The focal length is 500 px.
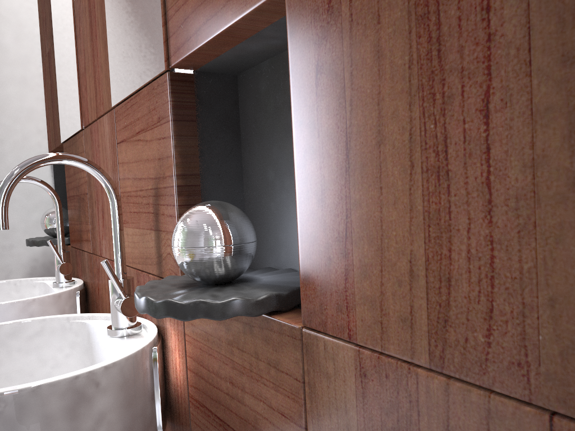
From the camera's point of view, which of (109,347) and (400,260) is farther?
(109,347)

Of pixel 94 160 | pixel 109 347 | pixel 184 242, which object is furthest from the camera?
pixel 94 160

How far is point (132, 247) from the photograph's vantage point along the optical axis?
3.13ft

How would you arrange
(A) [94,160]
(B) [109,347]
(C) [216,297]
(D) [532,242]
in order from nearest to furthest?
(D) [532,242] < (C) [216,297] < (B) [109,347] < (A) [94,160]

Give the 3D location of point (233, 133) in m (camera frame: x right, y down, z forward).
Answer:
(-0.09, -0.13, 0.79)

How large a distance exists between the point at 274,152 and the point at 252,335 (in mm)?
276

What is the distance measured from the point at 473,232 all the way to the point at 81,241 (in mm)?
1283

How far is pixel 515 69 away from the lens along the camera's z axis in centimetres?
28

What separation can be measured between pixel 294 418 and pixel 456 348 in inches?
9.3

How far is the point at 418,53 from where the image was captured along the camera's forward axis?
0.33 meters

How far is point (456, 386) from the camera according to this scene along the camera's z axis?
1.07 ft

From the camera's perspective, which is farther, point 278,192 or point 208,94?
point 208,94

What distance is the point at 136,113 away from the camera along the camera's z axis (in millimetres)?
877

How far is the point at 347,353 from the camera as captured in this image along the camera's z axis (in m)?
0.42

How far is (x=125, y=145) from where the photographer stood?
37.3 inches

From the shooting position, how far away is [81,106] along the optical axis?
126cm

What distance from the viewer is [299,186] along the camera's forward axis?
1.53 feet

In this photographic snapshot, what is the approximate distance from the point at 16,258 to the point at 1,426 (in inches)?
51.6

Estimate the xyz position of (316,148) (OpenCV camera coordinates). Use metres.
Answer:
(0.03, -0.06, 0.44)

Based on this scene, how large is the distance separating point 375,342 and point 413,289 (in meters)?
0.06

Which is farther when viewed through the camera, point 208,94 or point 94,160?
point 94,160

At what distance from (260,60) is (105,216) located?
0.60 meters

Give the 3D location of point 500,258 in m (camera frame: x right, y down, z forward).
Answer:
(0.13, 0.03, 0.29)
